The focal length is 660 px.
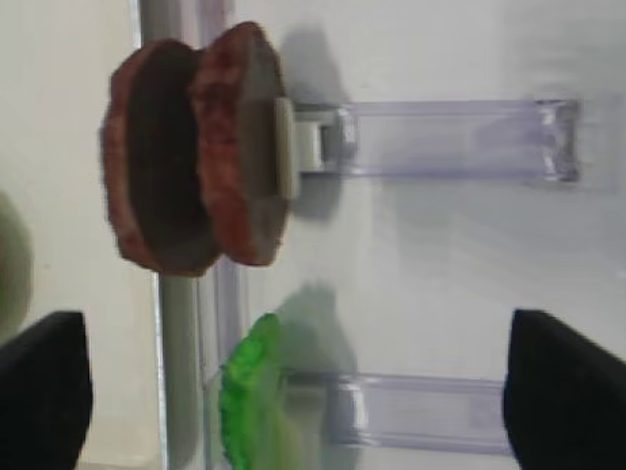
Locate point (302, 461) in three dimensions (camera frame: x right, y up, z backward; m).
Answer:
(-0.004, -0.092, -0.274)

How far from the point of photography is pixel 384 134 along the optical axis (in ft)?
0.952

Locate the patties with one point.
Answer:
(198,157)

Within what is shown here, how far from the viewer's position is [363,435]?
1.042 ft

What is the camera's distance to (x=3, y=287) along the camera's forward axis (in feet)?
1.079

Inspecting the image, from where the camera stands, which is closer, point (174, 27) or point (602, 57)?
point (602, 57)

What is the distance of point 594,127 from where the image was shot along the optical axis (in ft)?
0.910

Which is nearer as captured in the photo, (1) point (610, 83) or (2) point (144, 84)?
(2) point (144, 84)

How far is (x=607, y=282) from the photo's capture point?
288 millimetres

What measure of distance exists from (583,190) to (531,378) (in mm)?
193

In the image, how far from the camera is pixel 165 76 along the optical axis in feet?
0.772

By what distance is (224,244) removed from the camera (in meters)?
0.224

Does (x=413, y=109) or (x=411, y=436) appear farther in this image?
(x=411, y=436)

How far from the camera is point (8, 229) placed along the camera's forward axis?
1.058ft

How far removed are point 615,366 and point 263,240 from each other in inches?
5.82

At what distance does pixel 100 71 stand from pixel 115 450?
0.188 meters

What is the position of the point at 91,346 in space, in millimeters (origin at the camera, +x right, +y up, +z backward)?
(-110, -55, -328)

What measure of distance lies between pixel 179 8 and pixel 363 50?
0.085 metres
